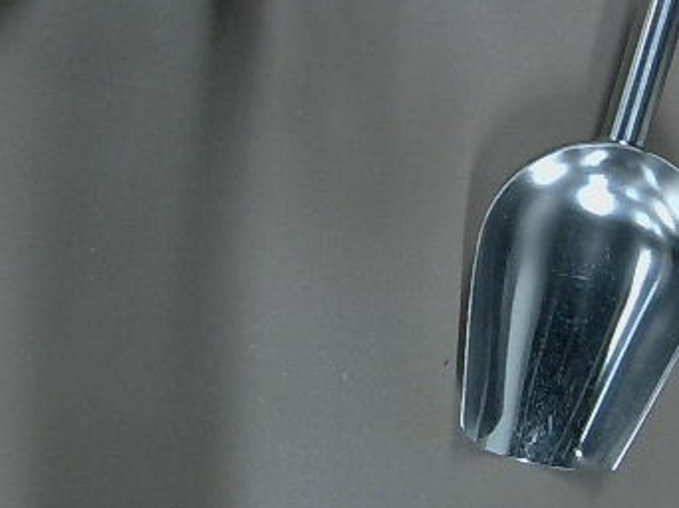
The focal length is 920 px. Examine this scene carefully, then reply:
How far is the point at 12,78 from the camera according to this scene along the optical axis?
0.407m

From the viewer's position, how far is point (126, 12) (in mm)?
406

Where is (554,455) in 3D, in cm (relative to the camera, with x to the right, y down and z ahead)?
(9.3, 8.6, 40.6)

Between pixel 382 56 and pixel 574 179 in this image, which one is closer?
pixel 574 179

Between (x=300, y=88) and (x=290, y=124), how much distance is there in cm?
1.7

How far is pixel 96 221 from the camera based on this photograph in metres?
0.411

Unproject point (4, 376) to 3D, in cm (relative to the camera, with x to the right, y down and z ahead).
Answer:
(-14.8, 5.3, 41.4)

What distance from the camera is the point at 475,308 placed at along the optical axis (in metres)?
0.398

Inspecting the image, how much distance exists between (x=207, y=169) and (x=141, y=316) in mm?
71

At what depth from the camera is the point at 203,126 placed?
1.342 ft

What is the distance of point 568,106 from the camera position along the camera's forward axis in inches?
16.13

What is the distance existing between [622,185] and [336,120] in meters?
0.127

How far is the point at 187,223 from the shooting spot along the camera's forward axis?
411 mm

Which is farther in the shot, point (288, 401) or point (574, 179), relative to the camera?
point (288, 401)

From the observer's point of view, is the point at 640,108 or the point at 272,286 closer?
the point at 640,108

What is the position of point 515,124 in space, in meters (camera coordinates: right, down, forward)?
(0.079, -0.059, 0.410)

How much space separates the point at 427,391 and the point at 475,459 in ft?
0.120

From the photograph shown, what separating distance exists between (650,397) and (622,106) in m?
0.123

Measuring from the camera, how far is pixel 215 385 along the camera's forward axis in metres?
0.416

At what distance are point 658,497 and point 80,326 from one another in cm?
26.8

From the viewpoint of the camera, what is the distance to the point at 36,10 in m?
0.405
